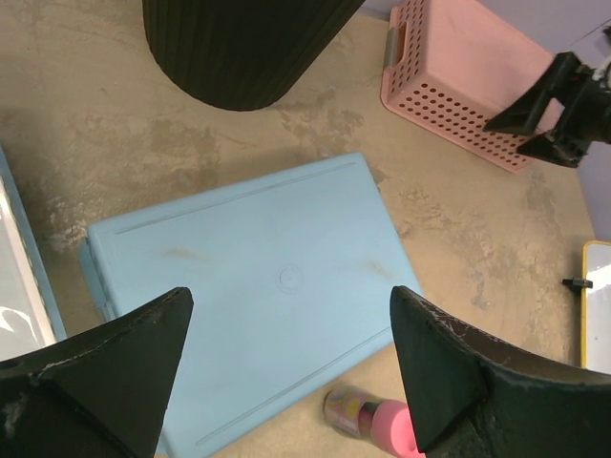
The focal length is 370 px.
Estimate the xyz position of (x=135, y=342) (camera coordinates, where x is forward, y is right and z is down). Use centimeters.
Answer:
(9.8, -4.7, 2.9)

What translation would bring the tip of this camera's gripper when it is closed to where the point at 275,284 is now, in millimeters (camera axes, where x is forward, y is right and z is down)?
(168, -21, 20)

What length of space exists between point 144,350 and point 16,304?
0.713ft

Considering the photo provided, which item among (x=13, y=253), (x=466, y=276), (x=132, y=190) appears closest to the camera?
(x=13, y=253)

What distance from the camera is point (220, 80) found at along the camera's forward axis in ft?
1.227

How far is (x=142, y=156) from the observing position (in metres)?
0.377

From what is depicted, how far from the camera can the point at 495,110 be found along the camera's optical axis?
1.712 ft

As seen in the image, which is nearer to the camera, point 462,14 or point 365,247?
point 365,247

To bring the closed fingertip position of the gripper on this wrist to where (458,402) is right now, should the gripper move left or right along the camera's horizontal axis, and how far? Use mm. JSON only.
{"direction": "right", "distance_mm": 42}

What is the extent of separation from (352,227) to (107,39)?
32.7 centimetres

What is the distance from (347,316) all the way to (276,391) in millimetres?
91

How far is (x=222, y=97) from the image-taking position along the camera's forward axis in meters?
0.405

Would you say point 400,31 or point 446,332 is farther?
point 400,31

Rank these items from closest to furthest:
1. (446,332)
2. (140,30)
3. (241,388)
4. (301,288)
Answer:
(446,332)
(241,388)
(301,288)
(140,30)

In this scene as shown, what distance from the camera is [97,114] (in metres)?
0.368

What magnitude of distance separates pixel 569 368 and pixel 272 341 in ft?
0.838

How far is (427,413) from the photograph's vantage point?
4.07 inches

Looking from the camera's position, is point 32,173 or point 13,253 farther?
point 32,173

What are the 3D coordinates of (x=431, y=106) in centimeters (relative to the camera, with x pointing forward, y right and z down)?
(52.6, 17.2, -17.9)

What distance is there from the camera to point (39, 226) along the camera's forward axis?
12.75 inches

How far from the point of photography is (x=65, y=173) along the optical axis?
0.343 metres

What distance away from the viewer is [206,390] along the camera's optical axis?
274mm

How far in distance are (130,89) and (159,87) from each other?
0.099 feet

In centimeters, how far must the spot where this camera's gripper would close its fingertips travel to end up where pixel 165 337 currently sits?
4.9

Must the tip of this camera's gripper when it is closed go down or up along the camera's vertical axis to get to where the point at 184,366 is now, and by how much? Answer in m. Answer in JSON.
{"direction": "down", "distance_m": 0.074}

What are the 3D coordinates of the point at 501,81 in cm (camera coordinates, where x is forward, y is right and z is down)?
(54.3, 28.3, -22.3)

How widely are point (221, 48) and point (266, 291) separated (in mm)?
219
